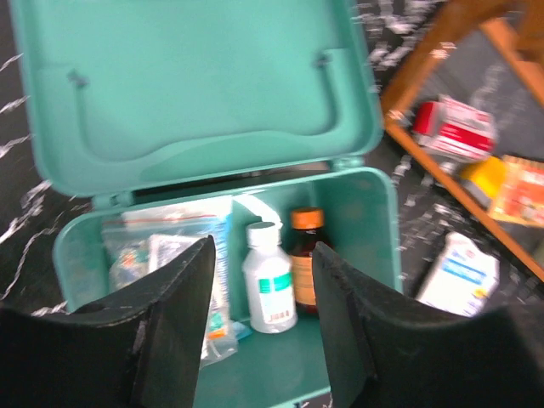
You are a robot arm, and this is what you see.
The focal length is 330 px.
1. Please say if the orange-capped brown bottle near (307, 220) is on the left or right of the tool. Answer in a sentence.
The lateral correction needed for the orange-capped brown bottle near (307, 220) is to the right.
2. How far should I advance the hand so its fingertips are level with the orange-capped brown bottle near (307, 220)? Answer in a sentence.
Along the gripper's pointing direction, the orange-capped brown bottle near (307, 220) lies ahead of the fingertips by 11.2 centimetres.
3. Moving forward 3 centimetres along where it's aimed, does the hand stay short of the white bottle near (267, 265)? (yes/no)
Yes.
